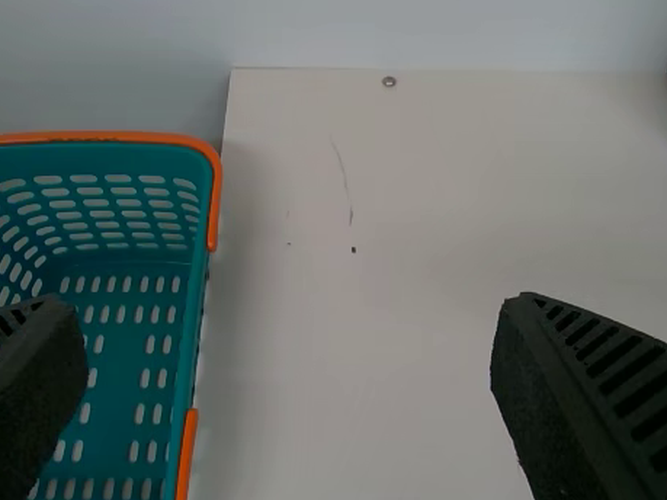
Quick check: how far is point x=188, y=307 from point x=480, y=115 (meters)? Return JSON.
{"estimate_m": 0.360}
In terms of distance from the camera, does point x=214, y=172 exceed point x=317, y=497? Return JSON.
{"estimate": true}
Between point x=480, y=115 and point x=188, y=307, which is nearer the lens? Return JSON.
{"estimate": "point x=188, y=307"}
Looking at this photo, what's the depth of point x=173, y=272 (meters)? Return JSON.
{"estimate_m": 0.666}
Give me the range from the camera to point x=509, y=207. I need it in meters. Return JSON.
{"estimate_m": 0.536}
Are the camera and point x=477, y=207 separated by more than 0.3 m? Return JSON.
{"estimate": true}
